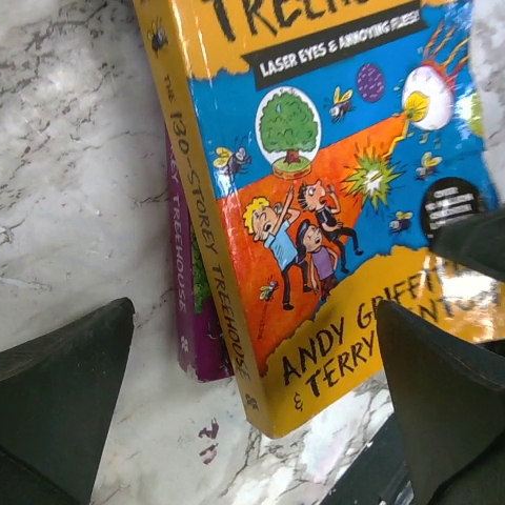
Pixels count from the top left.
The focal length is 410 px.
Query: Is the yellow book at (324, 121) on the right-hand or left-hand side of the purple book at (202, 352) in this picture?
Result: right
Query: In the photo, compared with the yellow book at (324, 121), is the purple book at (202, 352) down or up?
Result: down
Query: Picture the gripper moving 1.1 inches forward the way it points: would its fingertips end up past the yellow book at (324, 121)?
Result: no
